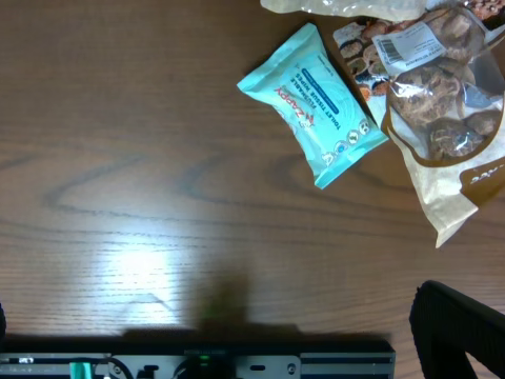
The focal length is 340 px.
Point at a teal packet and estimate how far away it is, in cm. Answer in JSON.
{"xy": [295, 83], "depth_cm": 29.5}
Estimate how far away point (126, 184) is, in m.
0.35
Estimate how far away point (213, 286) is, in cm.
36.6
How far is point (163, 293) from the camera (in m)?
0.37
